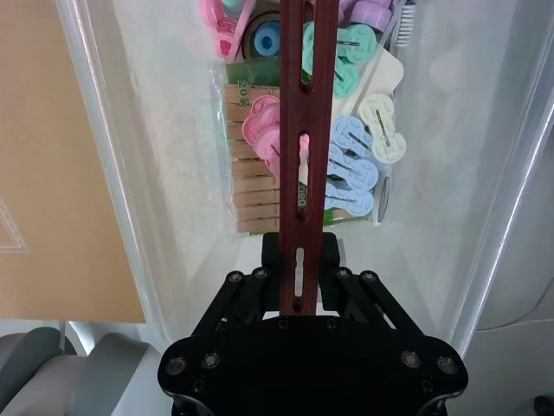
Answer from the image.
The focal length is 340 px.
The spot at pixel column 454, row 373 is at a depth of 4.1 inches.
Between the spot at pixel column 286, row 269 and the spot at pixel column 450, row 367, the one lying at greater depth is the spot at pixel column 286, row 269.
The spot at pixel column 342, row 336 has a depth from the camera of 4.6 inches.
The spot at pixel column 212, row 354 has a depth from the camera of 4.4 inches.
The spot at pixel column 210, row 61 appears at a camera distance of 10.7 inches.
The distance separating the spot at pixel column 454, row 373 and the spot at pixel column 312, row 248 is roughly 2.9 inches.
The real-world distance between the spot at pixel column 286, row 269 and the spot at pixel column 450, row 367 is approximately 3.1 inches.
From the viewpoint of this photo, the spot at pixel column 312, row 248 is 6.3 inches away.
